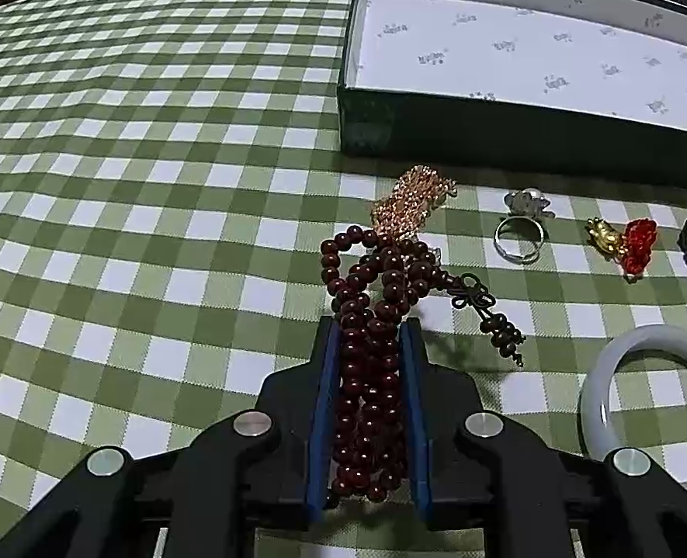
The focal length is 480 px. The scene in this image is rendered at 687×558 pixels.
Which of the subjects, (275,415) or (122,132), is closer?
(275,415)

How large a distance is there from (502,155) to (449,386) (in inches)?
5.47

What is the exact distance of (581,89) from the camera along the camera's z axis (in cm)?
24.7

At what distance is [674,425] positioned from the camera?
0.132 metres

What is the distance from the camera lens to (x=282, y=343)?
6.09 inches

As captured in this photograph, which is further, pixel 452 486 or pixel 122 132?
pixel 122 132

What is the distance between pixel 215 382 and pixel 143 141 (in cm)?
13.3

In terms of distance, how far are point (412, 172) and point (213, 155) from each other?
0.295 ft

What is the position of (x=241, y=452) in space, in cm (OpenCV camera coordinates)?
(-1.6, 2.8, 7.2)

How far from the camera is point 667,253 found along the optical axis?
0.176m

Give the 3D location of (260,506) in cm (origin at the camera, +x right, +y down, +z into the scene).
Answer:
(-1.3, 3.5, 6.6)

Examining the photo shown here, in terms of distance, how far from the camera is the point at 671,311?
0.159m

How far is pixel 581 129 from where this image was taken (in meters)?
0.178

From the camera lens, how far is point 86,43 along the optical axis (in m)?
0.283

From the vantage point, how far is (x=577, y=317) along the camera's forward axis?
0.522 feet

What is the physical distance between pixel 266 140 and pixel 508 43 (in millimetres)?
181

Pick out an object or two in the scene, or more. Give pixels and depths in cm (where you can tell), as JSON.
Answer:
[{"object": "gold chain", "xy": [410, 199]}, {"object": "green checked cloth", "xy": [98, 179], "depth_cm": 19.7}, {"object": "silver ring", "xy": [519, 234]}]
